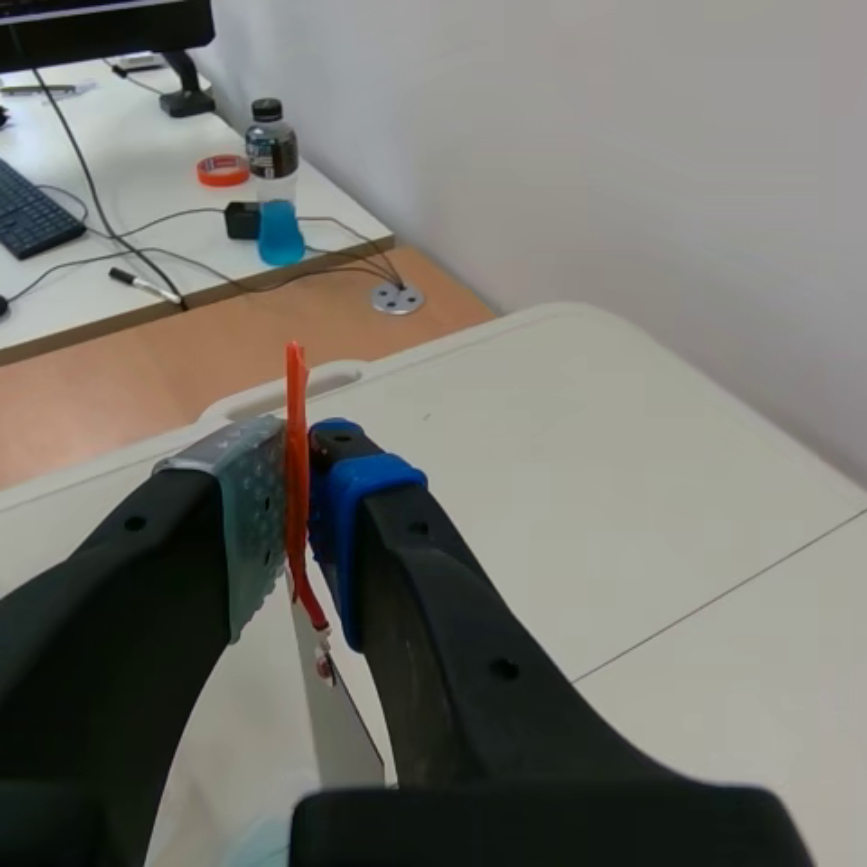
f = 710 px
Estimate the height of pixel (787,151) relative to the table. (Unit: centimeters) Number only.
11.0
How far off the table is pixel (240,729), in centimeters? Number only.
0.0
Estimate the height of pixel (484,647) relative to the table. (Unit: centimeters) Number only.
27.5
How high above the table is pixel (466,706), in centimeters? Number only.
27.8
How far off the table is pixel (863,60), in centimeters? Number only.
18.1
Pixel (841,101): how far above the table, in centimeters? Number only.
15.4
